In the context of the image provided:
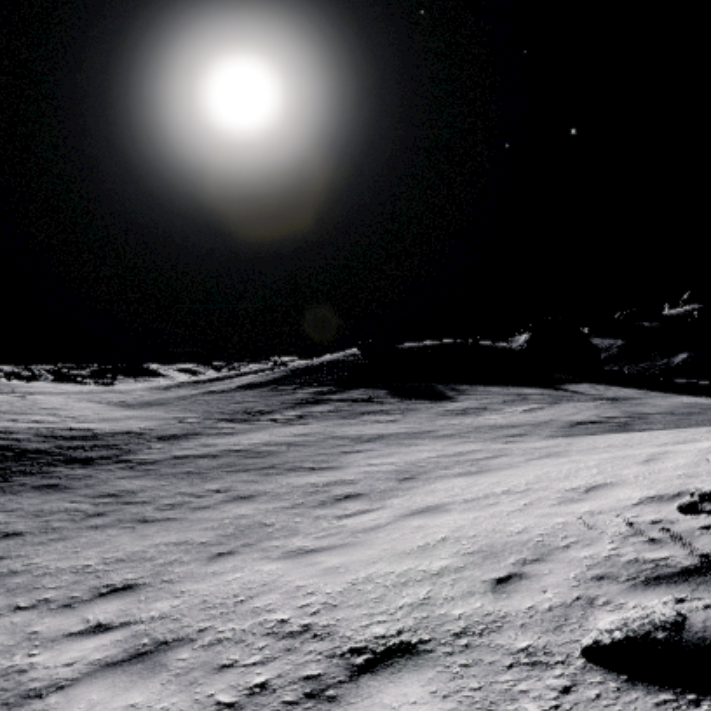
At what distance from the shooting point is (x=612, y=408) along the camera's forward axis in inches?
653

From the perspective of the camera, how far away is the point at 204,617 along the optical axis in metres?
5.14

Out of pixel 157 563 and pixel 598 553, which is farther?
pixel 157 563

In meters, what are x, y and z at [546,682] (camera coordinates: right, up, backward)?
(1.06, -1.84, -3.03)

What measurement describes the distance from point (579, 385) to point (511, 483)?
19.7 m

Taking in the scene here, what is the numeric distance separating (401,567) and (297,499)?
4638 mm

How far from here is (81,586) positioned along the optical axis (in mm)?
6652

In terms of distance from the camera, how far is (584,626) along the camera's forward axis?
3.53 meters

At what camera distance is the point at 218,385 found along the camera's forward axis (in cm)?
3409

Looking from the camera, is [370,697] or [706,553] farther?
[706,553]

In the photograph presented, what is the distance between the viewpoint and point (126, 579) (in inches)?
265

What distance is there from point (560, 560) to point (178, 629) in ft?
11.4

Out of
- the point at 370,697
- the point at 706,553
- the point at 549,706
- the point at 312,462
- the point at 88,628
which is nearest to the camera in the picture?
the point at 549,706

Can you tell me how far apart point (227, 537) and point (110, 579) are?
5.54ft

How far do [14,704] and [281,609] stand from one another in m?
2.15

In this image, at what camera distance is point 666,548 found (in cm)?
448

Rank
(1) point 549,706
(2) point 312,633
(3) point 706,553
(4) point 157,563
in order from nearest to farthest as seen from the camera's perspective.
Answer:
(1) point 549,706
(3) point 706,553
(2) point 312,633
(4) point 157,563

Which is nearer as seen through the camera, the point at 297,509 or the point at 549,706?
the point at 549,706

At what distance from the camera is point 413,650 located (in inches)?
145

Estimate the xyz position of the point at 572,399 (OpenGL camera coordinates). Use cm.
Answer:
(820, -183, -2126)

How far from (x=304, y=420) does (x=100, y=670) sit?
15810 millimetres

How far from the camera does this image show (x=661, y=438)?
10.7 m

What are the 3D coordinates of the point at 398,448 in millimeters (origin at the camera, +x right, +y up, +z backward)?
(1072, -2473, -14132)
